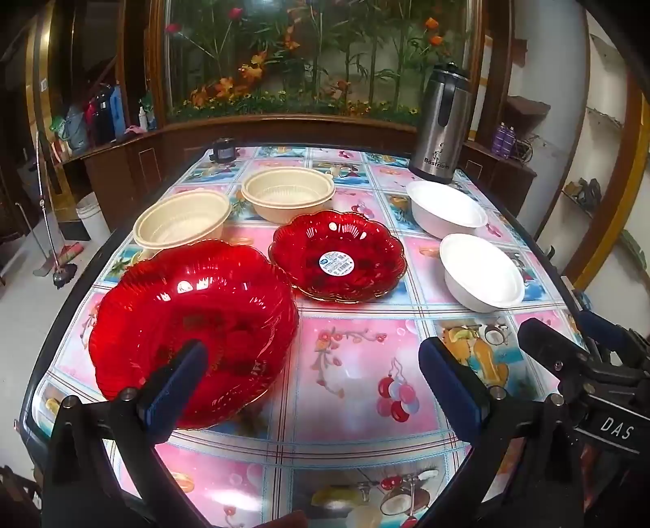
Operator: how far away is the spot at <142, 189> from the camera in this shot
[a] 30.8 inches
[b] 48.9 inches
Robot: [b] 48.9 inches
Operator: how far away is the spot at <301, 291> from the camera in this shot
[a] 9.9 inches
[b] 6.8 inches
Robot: [a] 9.9 inches
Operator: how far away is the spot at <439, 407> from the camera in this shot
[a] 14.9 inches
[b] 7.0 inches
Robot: [b] 7.0 inches
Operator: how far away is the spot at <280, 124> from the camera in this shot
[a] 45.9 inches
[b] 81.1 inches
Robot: [a] 45.9 inches
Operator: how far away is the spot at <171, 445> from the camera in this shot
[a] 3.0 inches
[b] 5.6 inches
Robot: [b] 5.6 inches
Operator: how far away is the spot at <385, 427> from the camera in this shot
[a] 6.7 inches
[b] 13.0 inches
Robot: [a] 6.7 inches
